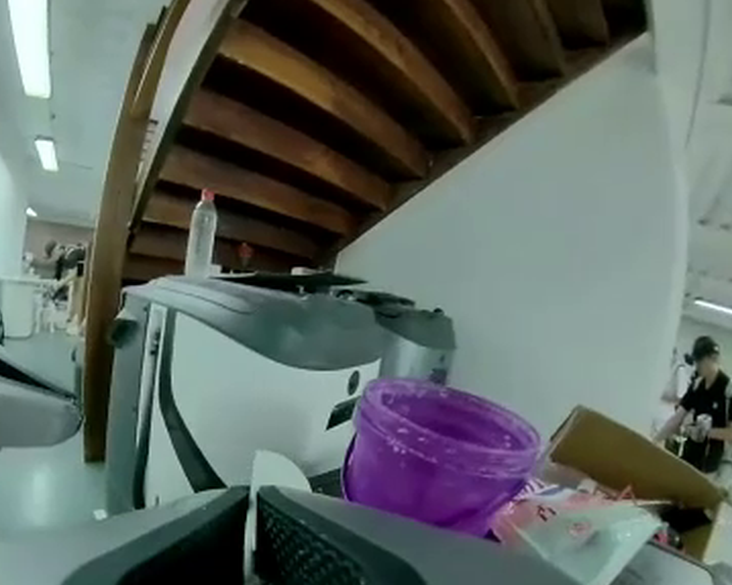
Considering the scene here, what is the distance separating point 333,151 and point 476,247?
2.555 feet

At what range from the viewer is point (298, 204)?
5.158 feet

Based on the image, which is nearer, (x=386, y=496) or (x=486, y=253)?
(x=386, y=496)

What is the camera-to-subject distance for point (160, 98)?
3.764 ft

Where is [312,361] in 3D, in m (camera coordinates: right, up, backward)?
(-0.087, -0.117, -0.514)

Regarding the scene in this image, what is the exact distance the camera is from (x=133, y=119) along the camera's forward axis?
1063 millimetres

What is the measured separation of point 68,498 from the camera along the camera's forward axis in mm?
747

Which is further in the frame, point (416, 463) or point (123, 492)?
point (123, 492)

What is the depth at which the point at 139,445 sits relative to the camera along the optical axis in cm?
49.9

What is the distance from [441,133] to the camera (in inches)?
56.81

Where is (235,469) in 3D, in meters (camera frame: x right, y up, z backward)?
(-0.211, -0.310, -0.447)

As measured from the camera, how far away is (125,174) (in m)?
1.078

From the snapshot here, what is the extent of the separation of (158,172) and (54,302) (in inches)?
143.15

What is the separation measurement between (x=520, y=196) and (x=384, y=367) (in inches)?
38.47

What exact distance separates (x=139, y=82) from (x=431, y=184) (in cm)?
149.1

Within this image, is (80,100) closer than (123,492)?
No

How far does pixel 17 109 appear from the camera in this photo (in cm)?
159.7

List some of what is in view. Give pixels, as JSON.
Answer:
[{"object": "handle", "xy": [274, 471]}]
